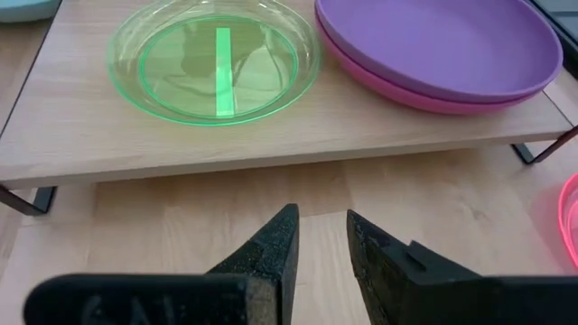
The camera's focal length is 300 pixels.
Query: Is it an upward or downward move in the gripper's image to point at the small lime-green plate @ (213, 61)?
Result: Up
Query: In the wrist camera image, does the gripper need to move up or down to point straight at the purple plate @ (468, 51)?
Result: Up
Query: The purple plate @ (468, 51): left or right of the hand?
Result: Right
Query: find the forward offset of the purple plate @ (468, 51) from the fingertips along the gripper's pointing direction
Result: 17.2 cm
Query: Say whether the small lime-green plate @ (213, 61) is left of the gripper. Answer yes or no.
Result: Yes
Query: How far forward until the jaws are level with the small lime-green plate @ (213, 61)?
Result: 14.8 cm
